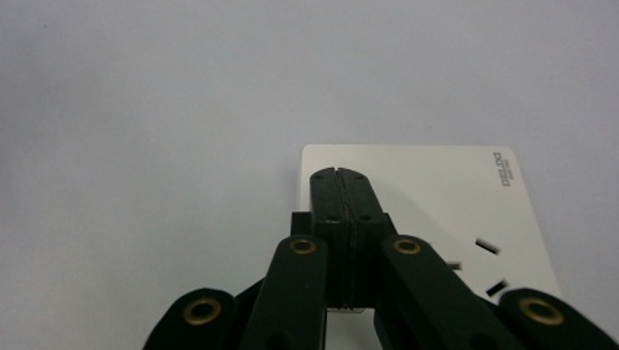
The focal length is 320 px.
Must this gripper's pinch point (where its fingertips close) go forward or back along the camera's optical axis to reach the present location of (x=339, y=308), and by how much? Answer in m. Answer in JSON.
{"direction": "back", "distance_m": 0.031}

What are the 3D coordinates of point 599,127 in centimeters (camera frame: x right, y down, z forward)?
(14.7, -2.4, 16.0)

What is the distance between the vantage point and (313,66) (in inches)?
7.28

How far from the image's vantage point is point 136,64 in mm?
190

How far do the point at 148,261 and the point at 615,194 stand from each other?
0.682 feet

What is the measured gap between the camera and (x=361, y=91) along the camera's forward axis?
175mm

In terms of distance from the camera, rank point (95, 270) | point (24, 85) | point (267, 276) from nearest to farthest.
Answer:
point (267, 276) → point (95, 270) → point (24, 85)

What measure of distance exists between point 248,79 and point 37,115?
117 mm

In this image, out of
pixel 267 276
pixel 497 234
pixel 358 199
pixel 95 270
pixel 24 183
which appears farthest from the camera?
pixel 24 183

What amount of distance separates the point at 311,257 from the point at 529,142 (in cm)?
14.5

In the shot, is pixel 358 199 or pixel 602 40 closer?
pixel 358 199

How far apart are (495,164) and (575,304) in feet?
0.202

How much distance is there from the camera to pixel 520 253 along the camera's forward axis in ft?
0.348

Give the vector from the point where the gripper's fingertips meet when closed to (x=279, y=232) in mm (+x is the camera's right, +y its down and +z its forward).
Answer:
(-22, 18, 25)

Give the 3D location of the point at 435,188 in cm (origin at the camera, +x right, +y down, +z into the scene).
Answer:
(4.7, 0.5, 11.9)

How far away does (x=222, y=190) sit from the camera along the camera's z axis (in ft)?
0.485

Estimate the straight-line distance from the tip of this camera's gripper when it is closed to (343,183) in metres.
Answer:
0.020

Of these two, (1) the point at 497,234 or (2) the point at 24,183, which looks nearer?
(1) the point at 497,234

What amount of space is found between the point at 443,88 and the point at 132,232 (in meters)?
0.172

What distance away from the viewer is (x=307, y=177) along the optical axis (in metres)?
0.114

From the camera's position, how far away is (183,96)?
0.579 feet

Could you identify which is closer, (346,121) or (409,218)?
(409,218)

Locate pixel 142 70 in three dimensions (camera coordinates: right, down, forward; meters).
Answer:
(-0.099, -0.062, 0.187)

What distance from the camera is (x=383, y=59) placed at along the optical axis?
186mm

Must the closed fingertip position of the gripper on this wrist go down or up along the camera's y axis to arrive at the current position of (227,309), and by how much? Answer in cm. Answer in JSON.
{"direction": "down", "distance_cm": 1.8}

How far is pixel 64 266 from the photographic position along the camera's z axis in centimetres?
13.3

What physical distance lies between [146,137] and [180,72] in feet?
0.155
